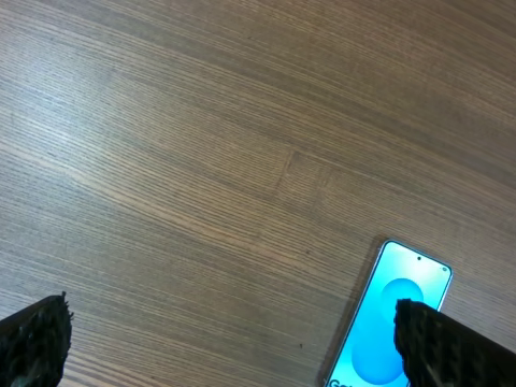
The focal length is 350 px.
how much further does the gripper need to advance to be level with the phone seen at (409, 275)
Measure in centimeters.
roughly 17.2 cm
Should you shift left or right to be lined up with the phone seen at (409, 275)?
right
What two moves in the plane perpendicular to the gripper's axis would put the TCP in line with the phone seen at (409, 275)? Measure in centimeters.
right: 14.9 cm, down: 12.6 cm
